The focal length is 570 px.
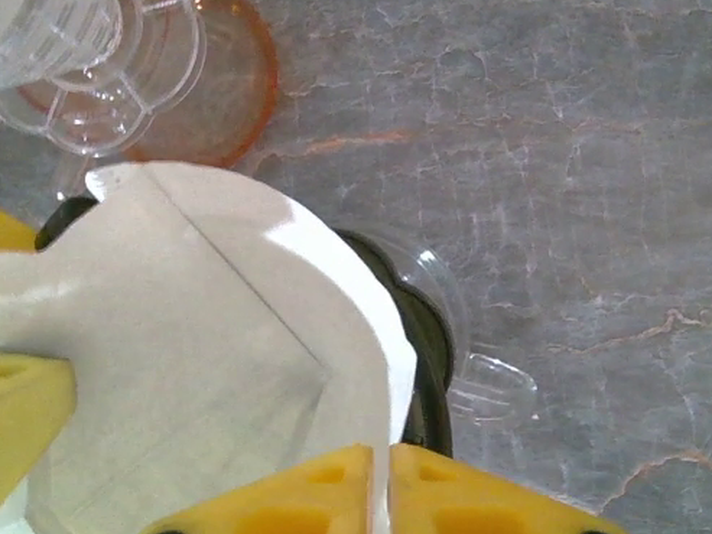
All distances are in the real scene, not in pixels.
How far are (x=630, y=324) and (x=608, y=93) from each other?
0.110 meters

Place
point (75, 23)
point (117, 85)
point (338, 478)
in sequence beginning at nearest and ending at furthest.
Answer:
point (338, 478), point (75, 23), point (117, 85)

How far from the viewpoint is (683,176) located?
25.5 cm

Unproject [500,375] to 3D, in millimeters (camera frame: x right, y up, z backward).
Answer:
(71, -54, -276)

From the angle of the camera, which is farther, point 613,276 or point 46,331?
point 613,276

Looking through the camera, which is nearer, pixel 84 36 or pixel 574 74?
pixel 84 36

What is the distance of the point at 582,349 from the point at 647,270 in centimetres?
4.8

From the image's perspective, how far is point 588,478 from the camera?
0.880ft

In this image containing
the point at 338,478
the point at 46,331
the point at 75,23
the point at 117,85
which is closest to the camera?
the point at 338,478

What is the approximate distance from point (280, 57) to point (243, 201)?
0.217 metres

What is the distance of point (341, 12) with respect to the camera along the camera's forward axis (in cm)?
28.7

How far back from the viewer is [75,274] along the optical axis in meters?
0.124

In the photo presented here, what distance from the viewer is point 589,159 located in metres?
0.263

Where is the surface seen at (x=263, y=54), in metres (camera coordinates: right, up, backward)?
(-0.048, 0.112, -0.297)

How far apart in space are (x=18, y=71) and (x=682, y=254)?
0.879ft

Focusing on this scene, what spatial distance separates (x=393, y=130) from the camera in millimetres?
283

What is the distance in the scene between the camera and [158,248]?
116 millimetres

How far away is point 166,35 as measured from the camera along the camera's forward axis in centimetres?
20.9

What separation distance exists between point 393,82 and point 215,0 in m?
0.108

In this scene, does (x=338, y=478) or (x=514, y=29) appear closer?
(x=338, y=478)

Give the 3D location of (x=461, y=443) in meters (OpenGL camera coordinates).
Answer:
(0.053, -0.089, -0.281)

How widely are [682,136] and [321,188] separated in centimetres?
17.5

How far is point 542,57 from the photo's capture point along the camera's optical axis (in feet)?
0.875
